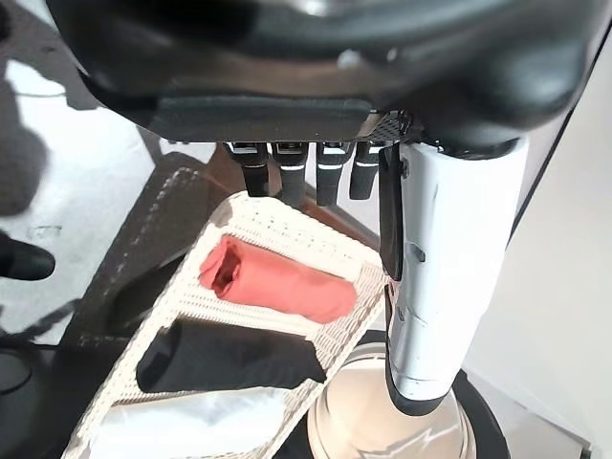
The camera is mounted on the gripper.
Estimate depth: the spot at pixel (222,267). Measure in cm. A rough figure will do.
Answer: About 35cm from the camera.
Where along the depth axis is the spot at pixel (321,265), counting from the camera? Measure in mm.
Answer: 452mm or so.
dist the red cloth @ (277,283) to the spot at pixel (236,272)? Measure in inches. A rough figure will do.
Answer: roughly 2in
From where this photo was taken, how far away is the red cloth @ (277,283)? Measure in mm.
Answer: The depth is 363mm.
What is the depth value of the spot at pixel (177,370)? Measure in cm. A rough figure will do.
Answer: Approximately 34cm.
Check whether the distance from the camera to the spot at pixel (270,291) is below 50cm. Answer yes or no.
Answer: Yes
